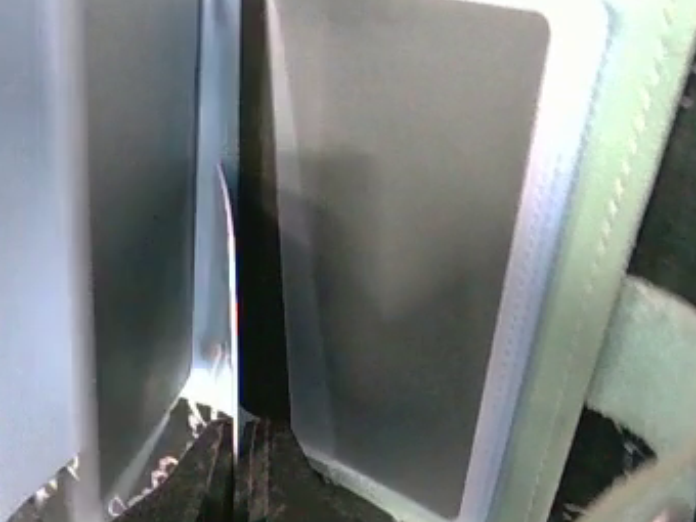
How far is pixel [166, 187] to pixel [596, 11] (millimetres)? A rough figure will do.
That's roughly 76 mm.
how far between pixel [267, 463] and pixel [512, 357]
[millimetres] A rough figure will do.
Roughly 42 mm.
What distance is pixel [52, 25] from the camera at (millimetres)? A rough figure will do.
Somewhere near 110 mm.
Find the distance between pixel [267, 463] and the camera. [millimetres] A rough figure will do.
Maybe 109 mm.
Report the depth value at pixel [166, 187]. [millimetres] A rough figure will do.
About 145 mm.
